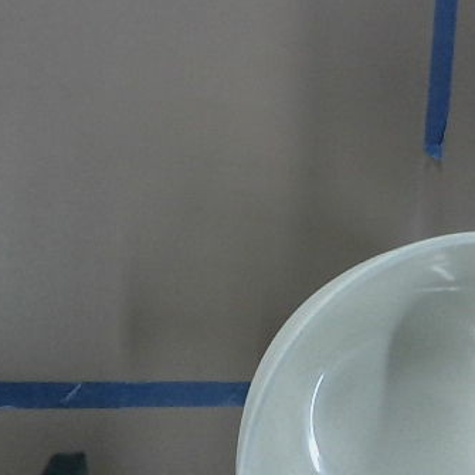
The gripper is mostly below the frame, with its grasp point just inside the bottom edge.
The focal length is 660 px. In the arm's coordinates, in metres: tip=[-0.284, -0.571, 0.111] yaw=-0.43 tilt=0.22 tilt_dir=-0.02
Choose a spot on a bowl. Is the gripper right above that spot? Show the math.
Bowl: pixel (461, 345)
Spot straight below the gripper: (215, 367)
Offset right in the picture ≈ 0.108 m
Offset up in the picture ≈ 0.002 m
Picture right, in the arm's axes = (cos(yaw), sin(yaw)) = (cos(-0.43), sin(-0.43)) = (0.909, -0.417)
Picture up, in the arm's axes = (-sin(yaw), cos(yaw)) = (0.417, 0.909)
Move = offset right * picture right + offset up * picture up = 0.108 * (0.909, -0.417) + 0.002 * (0.417, 0.909) = (0.099, -0.043) m
New position = tip + move = (-0.284, -0.571) + (0.099, -0.043) = (-0.185, -0.614) m
Length of the move = sqrt(0.099^2 + (-0.043)^2) = 0.108 m
Lined up (within 0.02 m)? 0.108 >= 0.02, so no
